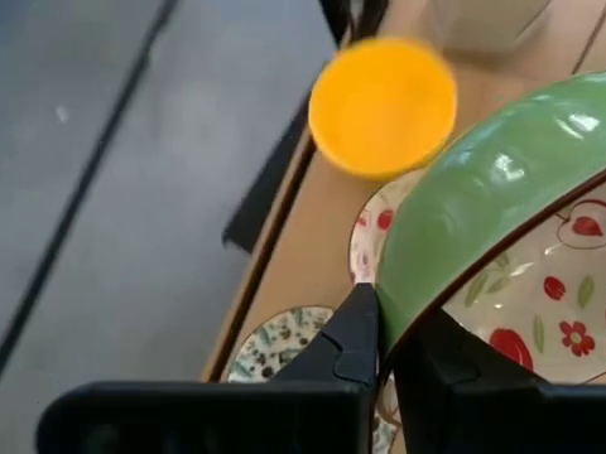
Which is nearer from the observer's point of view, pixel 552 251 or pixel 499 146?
pixel 499 146

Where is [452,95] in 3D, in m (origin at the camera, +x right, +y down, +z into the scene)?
(0.117, -0.103, 0.309)

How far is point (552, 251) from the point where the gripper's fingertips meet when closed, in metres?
0.07

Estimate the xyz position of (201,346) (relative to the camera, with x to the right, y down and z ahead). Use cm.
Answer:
(-32.9, 39.2, 137.8)

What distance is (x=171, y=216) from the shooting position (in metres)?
1.55

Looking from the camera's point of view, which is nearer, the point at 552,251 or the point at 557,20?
the point at 552,251

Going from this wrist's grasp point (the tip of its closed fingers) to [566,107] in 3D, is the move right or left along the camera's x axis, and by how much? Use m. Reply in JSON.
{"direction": "right", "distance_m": 0.030}

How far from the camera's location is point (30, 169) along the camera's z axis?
1852 mm

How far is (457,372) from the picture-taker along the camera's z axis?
59mm

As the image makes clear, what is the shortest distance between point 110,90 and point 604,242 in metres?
2.02

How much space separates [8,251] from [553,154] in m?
2.09

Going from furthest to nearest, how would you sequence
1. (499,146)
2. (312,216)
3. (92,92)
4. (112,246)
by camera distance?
(92,92), (112,246), (312,216), (499,146)

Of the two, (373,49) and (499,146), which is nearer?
(499,146)

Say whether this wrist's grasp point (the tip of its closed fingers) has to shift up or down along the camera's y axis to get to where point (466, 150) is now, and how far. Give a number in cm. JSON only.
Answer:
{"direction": "up", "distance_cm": 3.7}

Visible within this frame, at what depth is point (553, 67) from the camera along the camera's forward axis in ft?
1.11

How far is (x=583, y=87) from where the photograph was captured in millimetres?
77

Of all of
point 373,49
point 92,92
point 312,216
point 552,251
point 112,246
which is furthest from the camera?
point 92,92

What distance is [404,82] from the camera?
0.34 meters

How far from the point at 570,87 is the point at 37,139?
7.210 feet

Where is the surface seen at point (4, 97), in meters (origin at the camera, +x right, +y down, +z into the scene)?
(-1.368, -0.597, 2.033)

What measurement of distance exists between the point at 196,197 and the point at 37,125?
0.92 metres

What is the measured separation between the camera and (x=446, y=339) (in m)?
0.07

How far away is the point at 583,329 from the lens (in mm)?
136

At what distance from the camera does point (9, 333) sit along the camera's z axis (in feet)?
5.43

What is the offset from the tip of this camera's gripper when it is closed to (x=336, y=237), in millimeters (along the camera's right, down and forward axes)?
(10, -10, 273)

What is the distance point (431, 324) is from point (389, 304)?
1.2 cm

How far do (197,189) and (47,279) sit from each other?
27.28 inches
